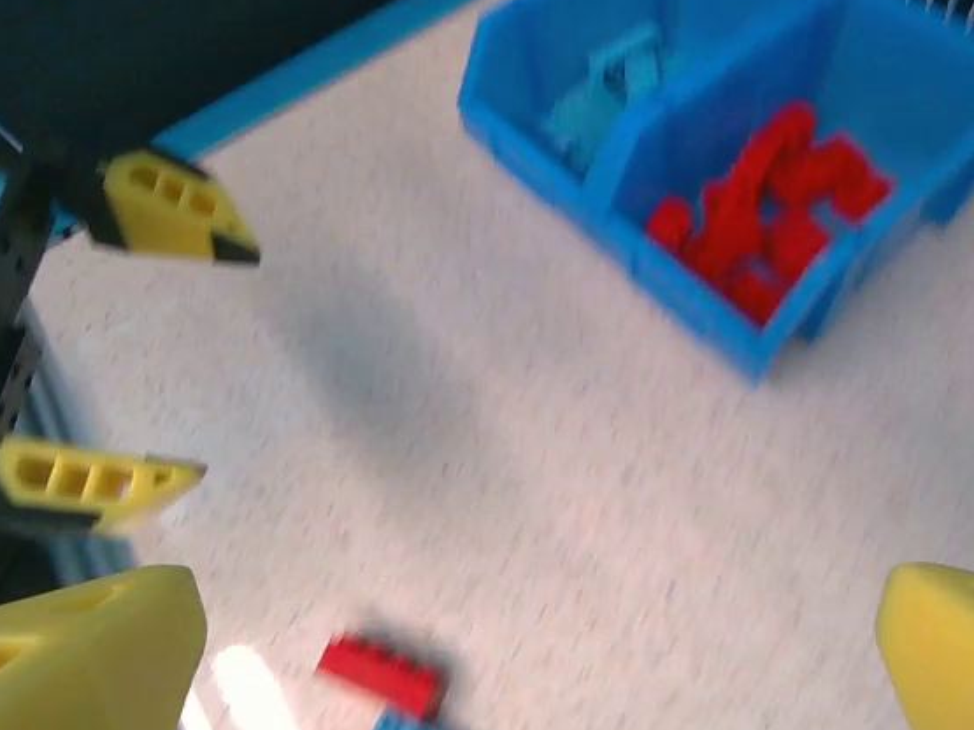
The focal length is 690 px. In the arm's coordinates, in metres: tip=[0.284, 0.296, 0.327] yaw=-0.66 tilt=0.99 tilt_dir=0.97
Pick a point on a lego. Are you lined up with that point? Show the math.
Lego: pixel (357, 660)
Spot straight below the gripper: (601, 707)
Gap right in the picture: about -0.127 m
Gap up in the picture: about 0.023 m
Picture right, in the arm's axes = (cos(yaw), sin(yaw)) = (cos(-0.66), sin(-0.66)) = (0.790, -0.613)
Picture up, in the arm's axes = (-sin(yaw), cos(yaw)) = (0.613, 0.790)
Move = gap right * picture right + gap up * picture up = -0.127 * (0.790, -0.613) + 0.023 * (0.613, 0.790) = (-0.086, 0.096) m
Target = tip + move = (0.284, 0.296) + (-0.086, 0.096) = (0.198, 0.392) m
Length of the move = sqrt((-0.086)^2 + 0.096^2) = 0.129 m
Lined up (within 0.02 m)? 0.129 >= 0.02, so no
